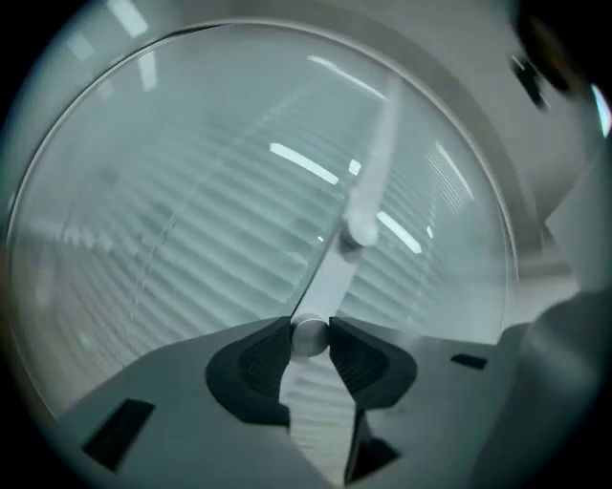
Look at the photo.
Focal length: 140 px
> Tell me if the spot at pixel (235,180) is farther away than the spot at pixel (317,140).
no
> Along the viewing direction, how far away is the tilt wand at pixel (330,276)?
0.117 m
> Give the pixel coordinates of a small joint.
(361,229)
